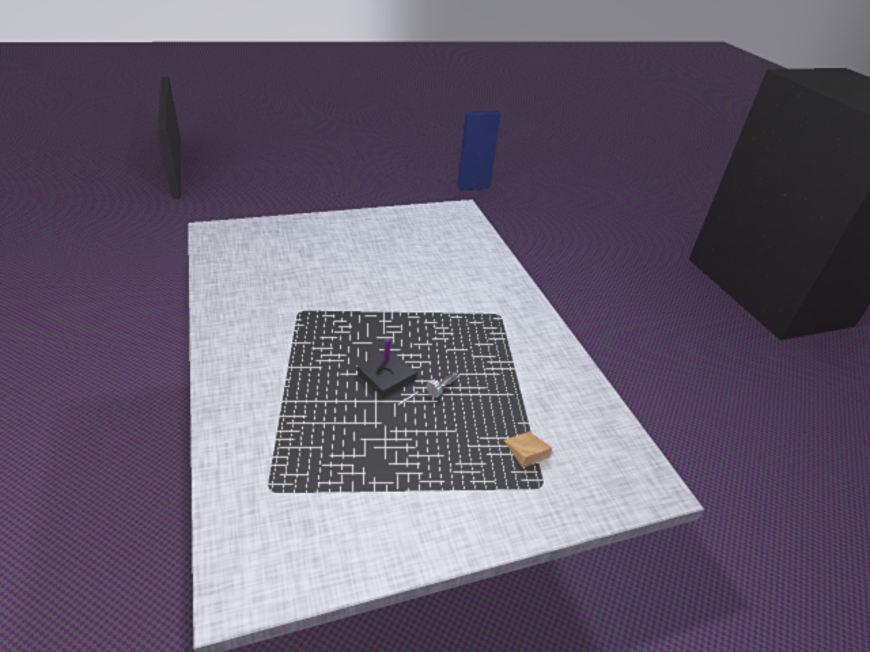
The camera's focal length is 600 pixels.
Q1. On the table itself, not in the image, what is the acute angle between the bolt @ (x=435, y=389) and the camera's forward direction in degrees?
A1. 42

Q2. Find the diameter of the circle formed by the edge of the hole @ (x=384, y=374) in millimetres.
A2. 29

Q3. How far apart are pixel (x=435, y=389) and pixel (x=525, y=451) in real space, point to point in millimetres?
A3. 178

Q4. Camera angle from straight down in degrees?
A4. 51

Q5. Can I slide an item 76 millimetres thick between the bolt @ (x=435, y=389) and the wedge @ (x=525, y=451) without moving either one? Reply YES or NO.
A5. YES

